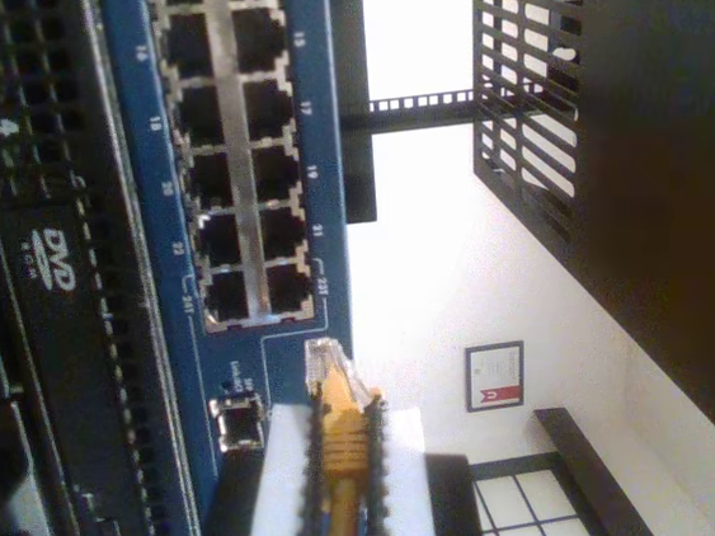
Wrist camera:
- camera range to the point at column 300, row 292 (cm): 18
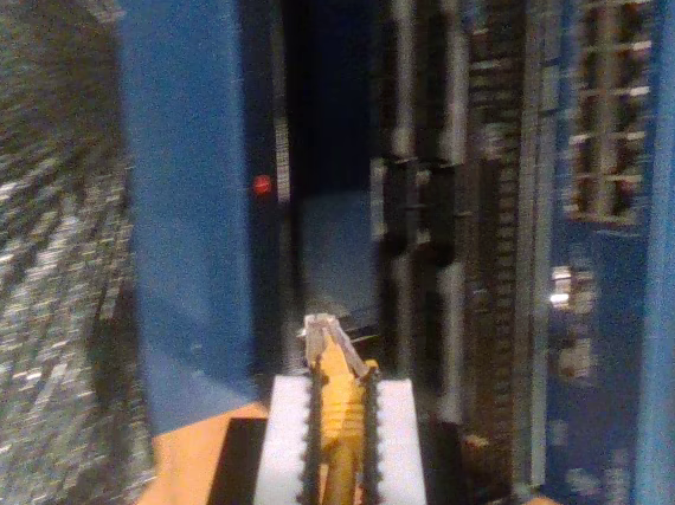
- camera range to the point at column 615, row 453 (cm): 25
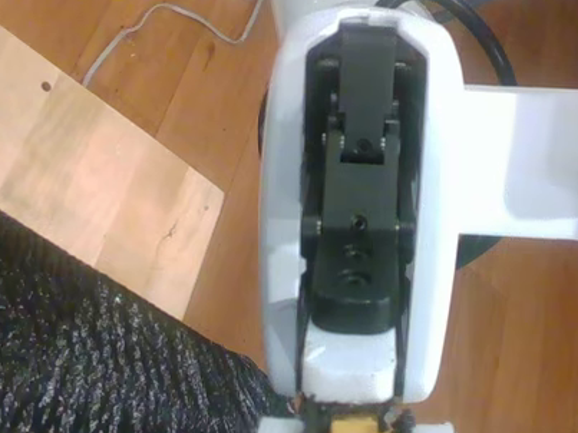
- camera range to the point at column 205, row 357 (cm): 63
